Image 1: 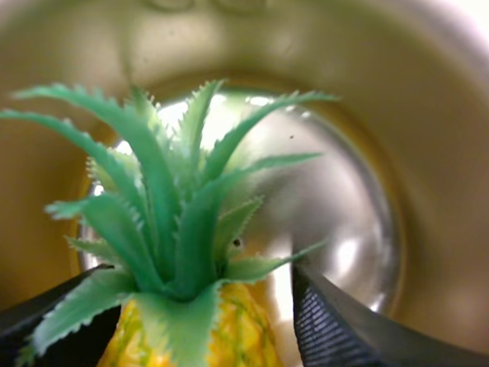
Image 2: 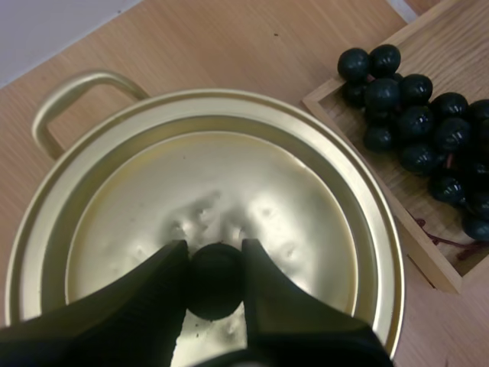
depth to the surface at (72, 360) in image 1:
8.0 centimetres
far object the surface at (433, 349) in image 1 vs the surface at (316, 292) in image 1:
the surface at (316, 292) in image 1
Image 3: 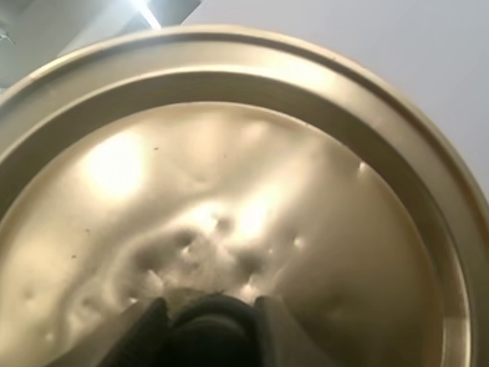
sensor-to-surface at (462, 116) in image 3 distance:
40.1 centimetres
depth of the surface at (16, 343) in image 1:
6.4 centimetres
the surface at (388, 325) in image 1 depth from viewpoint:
6.9 centimetres
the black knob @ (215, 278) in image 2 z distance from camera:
11.4 centimetres
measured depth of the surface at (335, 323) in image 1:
7.4 centimetres
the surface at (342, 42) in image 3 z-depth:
40.2 centimetres
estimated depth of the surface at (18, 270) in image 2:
12.2 centimetres
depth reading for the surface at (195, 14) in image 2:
23.6 centimetres
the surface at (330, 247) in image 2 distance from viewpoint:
14.0 centimetres
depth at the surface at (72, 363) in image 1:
8.0 centimetres
